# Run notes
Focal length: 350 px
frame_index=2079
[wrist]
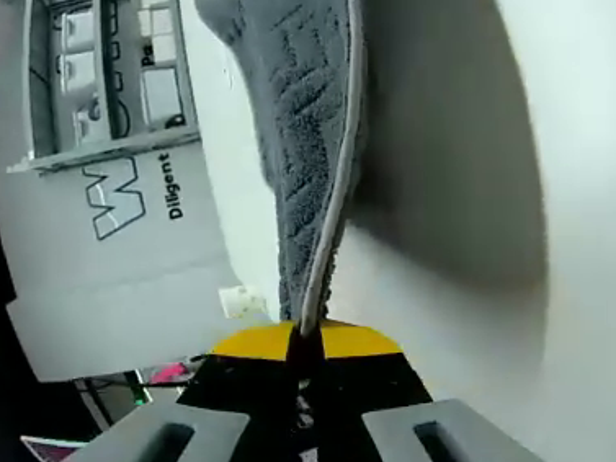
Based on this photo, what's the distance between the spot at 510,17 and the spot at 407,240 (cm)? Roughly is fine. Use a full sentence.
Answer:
The spot at 407,240 lies at a distance from the spot at 510,17 of about 13 centimeters.
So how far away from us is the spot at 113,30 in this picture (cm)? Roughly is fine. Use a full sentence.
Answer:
From the lens, the spot at 113,30 is about 225 centimeters away.
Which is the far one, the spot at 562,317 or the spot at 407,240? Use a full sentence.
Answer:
Between the spot at 562,317 and the spot at 407,240, the one lying at greater depth is the spot at 407,240.
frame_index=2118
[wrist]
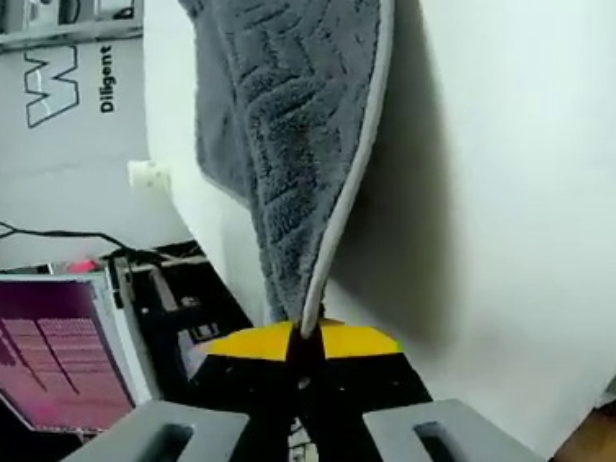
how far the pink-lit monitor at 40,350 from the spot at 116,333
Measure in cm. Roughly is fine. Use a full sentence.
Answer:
The distance of the pink-lit monitor at 40,350 from the spot at 116,333 is about 11 centimeters.
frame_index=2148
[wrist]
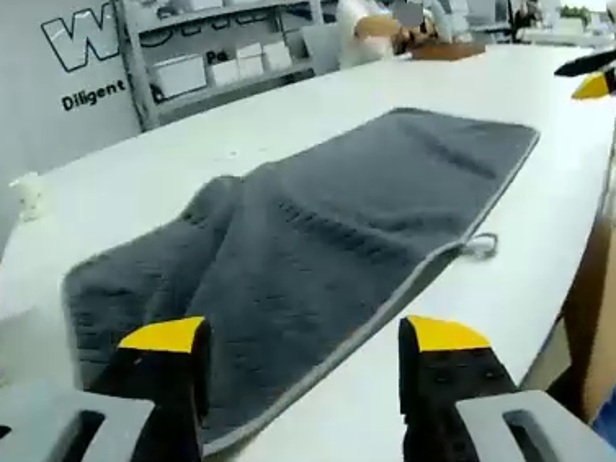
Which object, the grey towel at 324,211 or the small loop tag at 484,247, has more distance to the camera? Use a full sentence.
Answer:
Checking the grey towel at 324,211 against the small loop tag at 484,247, the farther from the camera turns out to be the grey towel.
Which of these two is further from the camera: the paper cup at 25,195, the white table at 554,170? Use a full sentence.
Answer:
Ranking the paper cup at 25,195 and the white table at 554,170 by depth, the farther comes out as the paper cup.
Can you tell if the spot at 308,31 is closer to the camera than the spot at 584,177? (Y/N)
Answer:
N
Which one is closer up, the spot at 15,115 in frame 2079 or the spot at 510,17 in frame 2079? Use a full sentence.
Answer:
Comparing the spot at 15,115 in frame 2079 and the spot at 510,17 in frame 2079, the smaller distance from the camera belongs to the spot at 510,17 in frame 2079.
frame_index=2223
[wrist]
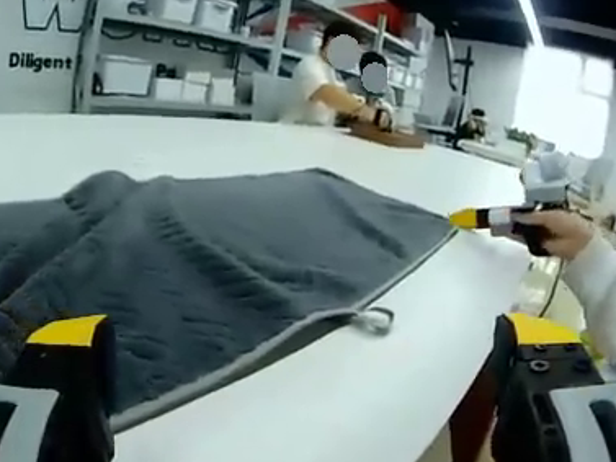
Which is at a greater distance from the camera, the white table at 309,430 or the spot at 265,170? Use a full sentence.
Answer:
Between the spot at 265,170 and the white table at 309,430, the one that lies farther from the camera is the spot at 265,170.
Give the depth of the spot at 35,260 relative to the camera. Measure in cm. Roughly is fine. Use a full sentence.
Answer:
Relative to the camera, the spot at 35,260 sits at a depth of 22 centimeters.
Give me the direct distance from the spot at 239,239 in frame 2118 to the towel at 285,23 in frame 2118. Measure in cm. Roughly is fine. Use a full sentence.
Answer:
The direct distance between the spot at 239,239 in frame 2118 and the towel at 285,23 in frame 2118 works out to 22 centimeters.
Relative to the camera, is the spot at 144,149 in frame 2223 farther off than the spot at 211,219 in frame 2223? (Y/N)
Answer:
Y
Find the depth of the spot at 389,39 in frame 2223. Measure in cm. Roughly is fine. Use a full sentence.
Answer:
Looking through the camera, the spot at 389,39 in frame 2223 is about 368 centimeters away.
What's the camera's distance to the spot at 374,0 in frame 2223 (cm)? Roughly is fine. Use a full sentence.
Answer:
Measured from the camera, the spot at 374,0 in frame 2223 is 423 centimeters away.
